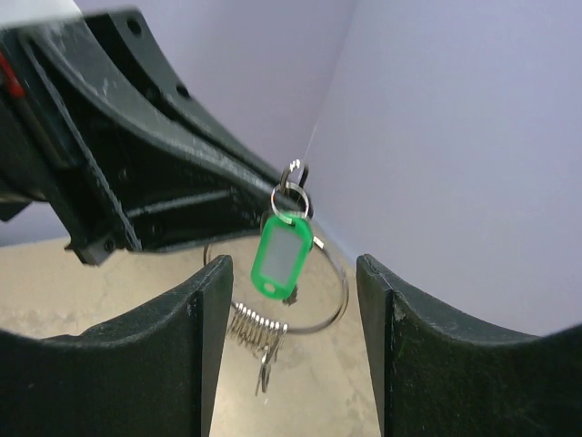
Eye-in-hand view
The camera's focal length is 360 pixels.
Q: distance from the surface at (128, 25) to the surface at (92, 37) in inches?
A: 1.1
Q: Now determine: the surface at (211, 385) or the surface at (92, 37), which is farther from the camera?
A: surface at (92, 37)
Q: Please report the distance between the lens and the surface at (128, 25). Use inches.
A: 6.2
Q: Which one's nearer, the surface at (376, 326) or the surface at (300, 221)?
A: surface at (376, 326)
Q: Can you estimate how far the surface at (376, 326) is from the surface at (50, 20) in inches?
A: 6.1
